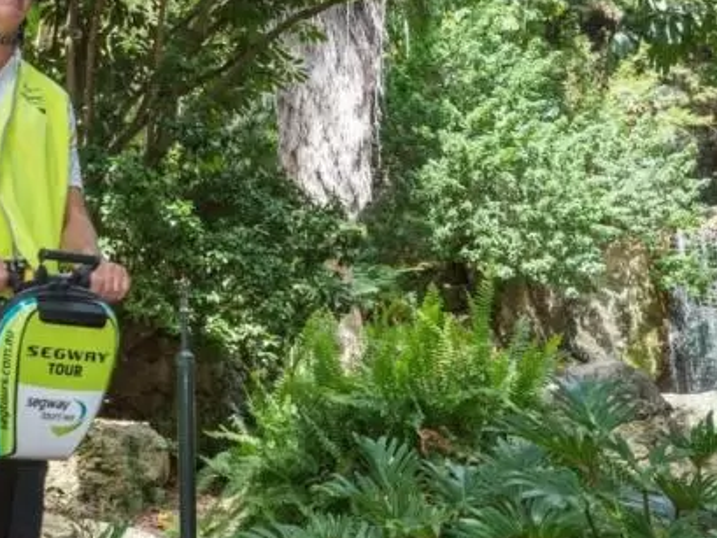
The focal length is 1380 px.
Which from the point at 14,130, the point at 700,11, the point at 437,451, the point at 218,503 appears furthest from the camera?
the point at 700,11

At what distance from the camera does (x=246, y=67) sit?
13.5 meters

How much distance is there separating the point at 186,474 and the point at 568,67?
1958 cm

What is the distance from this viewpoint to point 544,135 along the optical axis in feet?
65.2

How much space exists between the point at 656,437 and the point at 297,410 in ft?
6.73

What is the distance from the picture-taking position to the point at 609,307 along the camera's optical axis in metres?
23.3

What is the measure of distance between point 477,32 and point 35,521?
59.9 ft

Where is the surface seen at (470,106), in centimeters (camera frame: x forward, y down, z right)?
(2032, -235, 158)

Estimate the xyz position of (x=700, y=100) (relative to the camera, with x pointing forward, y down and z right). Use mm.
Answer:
(27506, -3212, 6424)

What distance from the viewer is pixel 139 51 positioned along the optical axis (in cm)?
1353

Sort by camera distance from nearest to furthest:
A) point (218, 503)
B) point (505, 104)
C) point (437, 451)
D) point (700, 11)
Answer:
point (437, 451)
point (218, 503)
point (700, 11)
point (505, 104)

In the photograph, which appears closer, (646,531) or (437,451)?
(646,531)

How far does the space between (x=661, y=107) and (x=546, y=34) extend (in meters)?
2.43

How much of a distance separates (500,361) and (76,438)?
346 centimetres

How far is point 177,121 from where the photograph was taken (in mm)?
12434

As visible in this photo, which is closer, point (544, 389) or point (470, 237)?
point (544, 389)

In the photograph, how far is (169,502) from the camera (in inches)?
362

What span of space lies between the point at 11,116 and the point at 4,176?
0.46 feet

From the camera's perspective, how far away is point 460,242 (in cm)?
2024

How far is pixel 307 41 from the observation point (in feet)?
48.4

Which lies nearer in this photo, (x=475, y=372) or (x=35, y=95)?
(x=35, y=95)

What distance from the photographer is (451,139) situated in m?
19.6

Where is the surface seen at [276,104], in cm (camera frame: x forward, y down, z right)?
(1696, -202, -101)
